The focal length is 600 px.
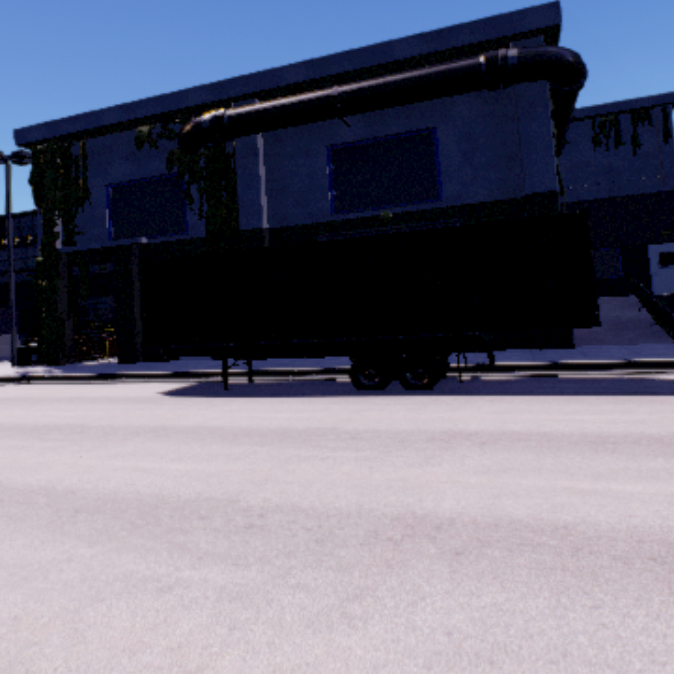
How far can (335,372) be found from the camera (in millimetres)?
17126

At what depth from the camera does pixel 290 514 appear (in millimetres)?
5780

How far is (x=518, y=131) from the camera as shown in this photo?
1960cm

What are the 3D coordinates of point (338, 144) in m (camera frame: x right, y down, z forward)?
(0.00, -7.14, 21.59)

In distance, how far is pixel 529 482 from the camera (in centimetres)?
661

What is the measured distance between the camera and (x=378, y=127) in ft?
69.5

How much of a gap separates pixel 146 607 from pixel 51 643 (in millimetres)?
621

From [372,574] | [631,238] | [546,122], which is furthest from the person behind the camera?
[631,238]

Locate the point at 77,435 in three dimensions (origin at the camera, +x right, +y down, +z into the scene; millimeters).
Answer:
(-4513, 1691, 10037)

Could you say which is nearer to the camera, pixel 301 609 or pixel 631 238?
pixel 301 609

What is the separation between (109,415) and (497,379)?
9.00 meters

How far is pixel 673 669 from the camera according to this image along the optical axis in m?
3.39

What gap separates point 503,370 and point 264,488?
416 inches

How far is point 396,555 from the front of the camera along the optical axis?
189 inches

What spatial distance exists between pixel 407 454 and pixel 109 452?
428 centimetres

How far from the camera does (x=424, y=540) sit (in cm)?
510

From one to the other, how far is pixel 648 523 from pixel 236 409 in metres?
8.19

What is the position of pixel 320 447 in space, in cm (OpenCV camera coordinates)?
(-29, 149, 855)

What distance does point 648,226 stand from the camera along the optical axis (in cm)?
3178

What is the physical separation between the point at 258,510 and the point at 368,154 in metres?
17.8

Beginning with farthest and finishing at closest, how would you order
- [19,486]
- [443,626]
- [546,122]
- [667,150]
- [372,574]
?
1. [667,150]
2. [546,122]
3. [19,486]
4. [372,574]
5. [443,626]

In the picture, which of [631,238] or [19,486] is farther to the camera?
[631,238]

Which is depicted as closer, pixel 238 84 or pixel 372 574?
pixel 372 574
